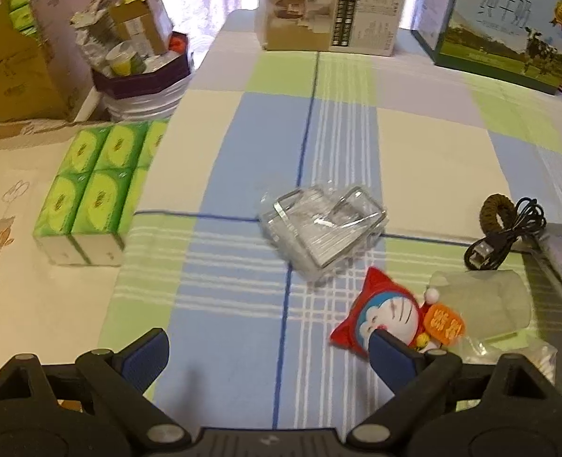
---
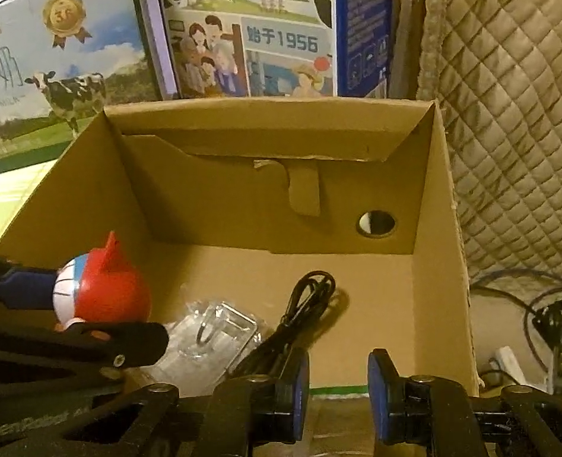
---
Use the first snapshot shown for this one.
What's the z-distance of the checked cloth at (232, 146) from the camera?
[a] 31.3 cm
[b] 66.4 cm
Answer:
[a] 31.3 cm
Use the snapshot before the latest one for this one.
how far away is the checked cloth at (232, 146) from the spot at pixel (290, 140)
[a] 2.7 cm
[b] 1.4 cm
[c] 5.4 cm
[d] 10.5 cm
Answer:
[c] 5.4 cm
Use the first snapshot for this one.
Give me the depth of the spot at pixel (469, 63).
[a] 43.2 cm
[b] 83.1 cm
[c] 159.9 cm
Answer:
[a] 43.2 cm
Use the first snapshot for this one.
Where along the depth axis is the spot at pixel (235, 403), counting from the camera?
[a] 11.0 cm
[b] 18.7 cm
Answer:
[b] 18.7 cm
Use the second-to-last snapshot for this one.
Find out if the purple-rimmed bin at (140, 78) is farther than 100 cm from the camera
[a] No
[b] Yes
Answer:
[a] No
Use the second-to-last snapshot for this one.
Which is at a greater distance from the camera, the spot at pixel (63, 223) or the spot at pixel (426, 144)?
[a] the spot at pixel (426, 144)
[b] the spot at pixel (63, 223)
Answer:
[b] the spot at pixel (63, 223)
